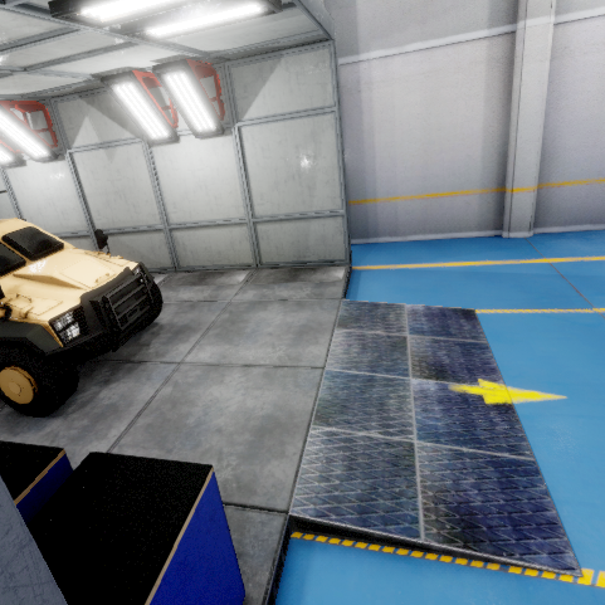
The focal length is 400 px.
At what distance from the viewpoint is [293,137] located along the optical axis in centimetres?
743

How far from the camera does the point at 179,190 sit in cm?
830

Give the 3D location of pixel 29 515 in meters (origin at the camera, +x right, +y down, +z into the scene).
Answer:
(-1.52, 1.17, 2.16)

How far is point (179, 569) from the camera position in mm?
1831

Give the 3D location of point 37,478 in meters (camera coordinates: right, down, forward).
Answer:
(-1.51, 0.99, 2.21)

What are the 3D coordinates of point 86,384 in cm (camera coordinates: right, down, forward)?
(-292, 109, 524)

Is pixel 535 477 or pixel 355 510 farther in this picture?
pixel 535 477

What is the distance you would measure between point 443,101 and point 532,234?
3471 millimetres

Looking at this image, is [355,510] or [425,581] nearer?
[425,581]

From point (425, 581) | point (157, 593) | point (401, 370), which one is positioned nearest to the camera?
point (157, 593)

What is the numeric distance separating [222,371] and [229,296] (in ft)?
8.18

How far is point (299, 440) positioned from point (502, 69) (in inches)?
322

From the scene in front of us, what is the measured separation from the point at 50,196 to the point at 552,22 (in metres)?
10.9

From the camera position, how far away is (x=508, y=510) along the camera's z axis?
3361mm

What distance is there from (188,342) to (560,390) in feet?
15.4

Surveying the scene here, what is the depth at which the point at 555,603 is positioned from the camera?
281 cm

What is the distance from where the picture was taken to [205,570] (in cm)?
209

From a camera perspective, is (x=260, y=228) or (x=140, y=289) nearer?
(x=140, y=289)

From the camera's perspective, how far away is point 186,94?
664cm

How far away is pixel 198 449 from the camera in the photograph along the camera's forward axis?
13.1 ft

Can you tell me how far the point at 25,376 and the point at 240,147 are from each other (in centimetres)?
542

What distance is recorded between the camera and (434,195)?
9290 mm

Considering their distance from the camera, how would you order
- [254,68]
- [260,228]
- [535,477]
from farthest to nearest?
1. [260,228]
2. [254,68]
3. [535,477]
